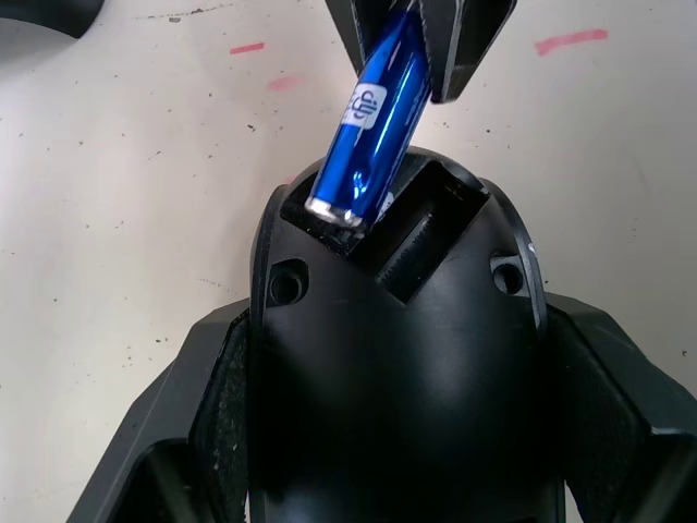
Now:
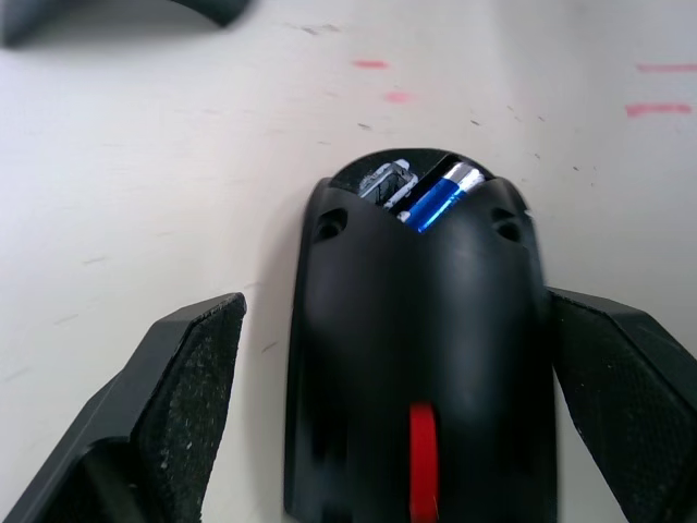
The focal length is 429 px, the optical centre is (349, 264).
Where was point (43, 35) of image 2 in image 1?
out of view
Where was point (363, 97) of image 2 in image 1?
[246, 91]
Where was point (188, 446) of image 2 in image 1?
on the gripper
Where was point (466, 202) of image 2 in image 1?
moved
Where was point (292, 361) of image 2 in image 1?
on the gripper
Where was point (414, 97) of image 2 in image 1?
[302, 79]
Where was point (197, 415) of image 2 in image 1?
on the gripper
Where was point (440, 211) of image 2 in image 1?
moved
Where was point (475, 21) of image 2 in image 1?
out of view
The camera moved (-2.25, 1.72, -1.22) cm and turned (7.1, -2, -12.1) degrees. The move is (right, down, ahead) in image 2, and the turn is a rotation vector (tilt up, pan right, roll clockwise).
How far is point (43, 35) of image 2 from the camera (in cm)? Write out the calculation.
Match in image 1: out of view, so can't triangulate
Depth ≈ 17.7 cm
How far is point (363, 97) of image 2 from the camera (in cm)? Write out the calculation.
Match in image 1: (246, 91)
Lens distortion: small
Corrected for the turn = (246, 91) rotated by (-7.1, 2, 12.1) degrees = (297, 136)
Shift in x = 297 - 363 = -66 px
Pixels from centre = 297 - 349 = -52 px
Depth = (focal length × move right - pixels from centre × move ahead) / shift = (429 × (-2.25) - (-52) × (-1.22)) / (-66) = (-965.25 - 63.44) / (-66) = -1028.69 / (-66) = 15.6 cm
